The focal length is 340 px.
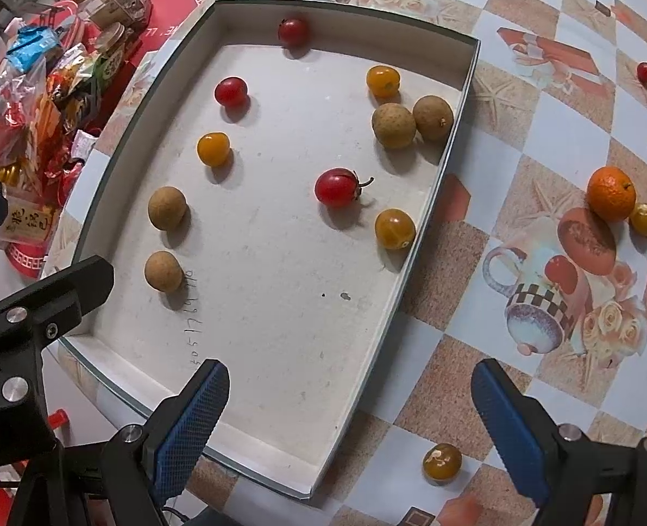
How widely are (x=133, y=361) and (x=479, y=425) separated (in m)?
0.23

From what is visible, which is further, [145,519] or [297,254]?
[297,254]

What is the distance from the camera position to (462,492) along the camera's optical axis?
161 millimetres

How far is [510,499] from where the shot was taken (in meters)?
0.15

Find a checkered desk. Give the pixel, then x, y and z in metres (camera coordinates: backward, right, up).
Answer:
[546, 131], at (-0.179, 0.150, 0.093)

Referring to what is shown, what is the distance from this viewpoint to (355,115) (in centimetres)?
20.0

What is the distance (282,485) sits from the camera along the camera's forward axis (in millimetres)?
149

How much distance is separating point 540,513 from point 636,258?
0.21 metres

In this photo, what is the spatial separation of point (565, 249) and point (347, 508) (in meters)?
0.21

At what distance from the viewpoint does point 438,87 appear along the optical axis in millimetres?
194

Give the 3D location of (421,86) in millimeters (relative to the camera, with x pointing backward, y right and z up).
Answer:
(-196, 64, 120)

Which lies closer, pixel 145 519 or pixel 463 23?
pixel 145 519

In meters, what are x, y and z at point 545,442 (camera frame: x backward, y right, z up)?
(-0.060, 0.054, -0.044)

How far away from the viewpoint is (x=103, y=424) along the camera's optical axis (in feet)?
2.75

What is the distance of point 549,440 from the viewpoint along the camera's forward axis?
0.198 feet

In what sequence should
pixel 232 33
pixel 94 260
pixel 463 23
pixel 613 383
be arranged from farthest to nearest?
pixel 232 33, pixel 463 23, pixel 613 383, pixel 94 260

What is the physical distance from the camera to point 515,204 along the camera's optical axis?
179 mm
